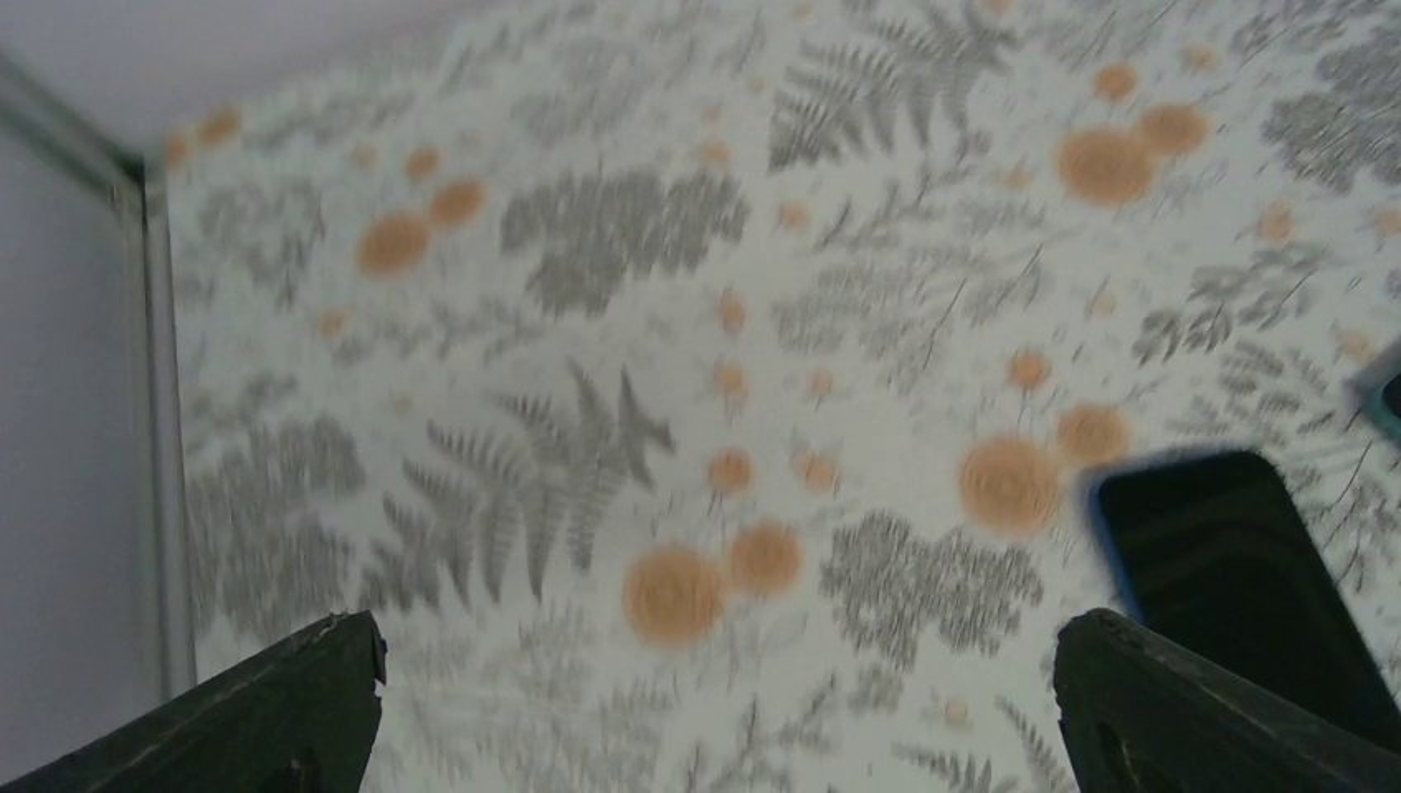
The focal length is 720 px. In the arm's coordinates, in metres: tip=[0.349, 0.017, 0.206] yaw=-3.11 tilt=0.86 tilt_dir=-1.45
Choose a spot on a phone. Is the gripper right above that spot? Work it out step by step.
Phone: at (1218, 569)
Going straight down, the gripper lands at: (772, 693)
Gap right in the picture ≈ 0.168 m
Gap up in the picture ≈ 0.042 m
Picture right, in the arm's axes = (cos(yaw), sin(yaw)) = (cos(-3.11), sin(-3.11)) = (-1.000, -0.032)
Picture up, in the arm's axes = (-sin(yaw), cos(yaw)) = (0.032, -1.000)
Move = gap right × picture right + gap up × picture up = 0.168 × (-1.000, -0.032) + 0.042 × (0.032, -1.000) = (-0.167, -0.047) m
Goal = tip + move = (0.349, 0.017) + (-0.167, -0.047) = (0.182, -0.030) m
Distance to move = √((-0.167)² + (-0.047)²) = 0.173 m
Lined up (within 0.02 m)? 0.173 ≥ 0.02, so no
